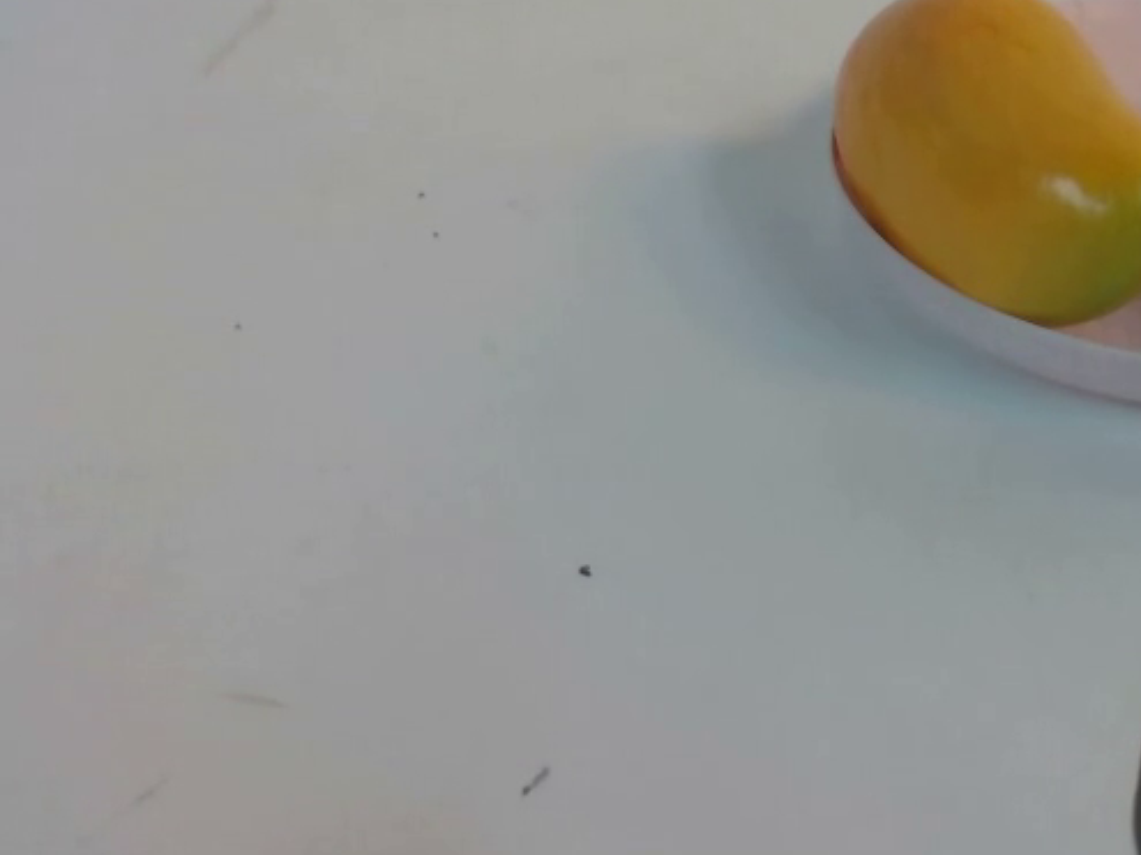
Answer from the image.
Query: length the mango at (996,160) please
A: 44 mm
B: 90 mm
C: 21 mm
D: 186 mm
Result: B
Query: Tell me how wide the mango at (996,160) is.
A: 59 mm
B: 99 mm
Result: A
